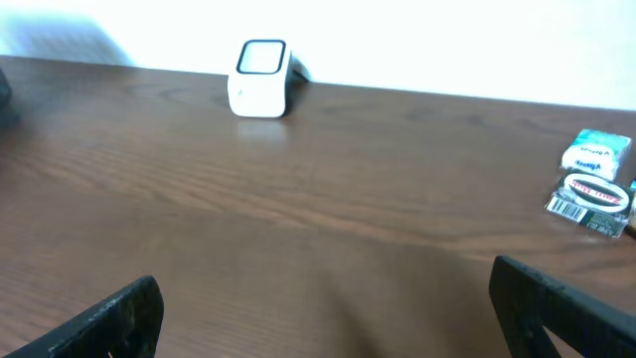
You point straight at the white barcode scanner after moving 83 millimetres left and 7 millimetres up.
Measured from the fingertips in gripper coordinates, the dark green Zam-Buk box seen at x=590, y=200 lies 283 millimetres right, 87 millimetres down and 220 millimetres forward.
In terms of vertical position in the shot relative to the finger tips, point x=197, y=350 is further down.
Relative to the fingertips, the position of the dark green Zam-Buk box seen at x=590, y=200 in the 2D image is higher.
